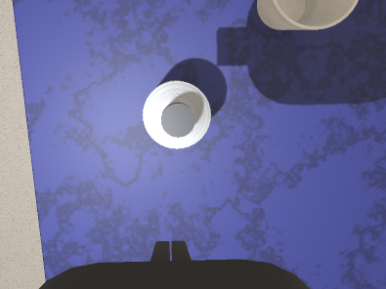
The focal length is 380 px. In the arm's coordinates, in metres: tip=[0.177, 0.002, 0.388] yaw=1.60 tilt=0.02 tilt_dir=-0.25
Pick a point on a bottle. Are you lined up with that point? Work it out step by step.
Bottle: pixel (176, 114)
Where the gripper would land: (168, 135)
Error right in the image ≈ 0.007 m
Error up in the image ≈ 0.041 m
Image right, in the arm's axes = (cos(yaw), sin(yaw)) = (cos(1.60), sin(1.60)) = (-0.029, 1.000)
Image up, in the arm's axes = (-sin(yaw), cos(yaw)) = (-1.000, -0.029)
Move = error right × image right + error up × image up = 0.007 × (-0.029, 1.000) + 0.041 × (-1.000, -0.029) = (-0.041, 0.006) m
Goal = tip + move = (0.177, 0.002) + (-0.041, 0.006) = (0.136, 0.008) m
Length of the move = √((-0.041)² + 0.006²) = 0.041 m
Lined up (within 0.02 m)? 0.041 ≥ 0.02, so no
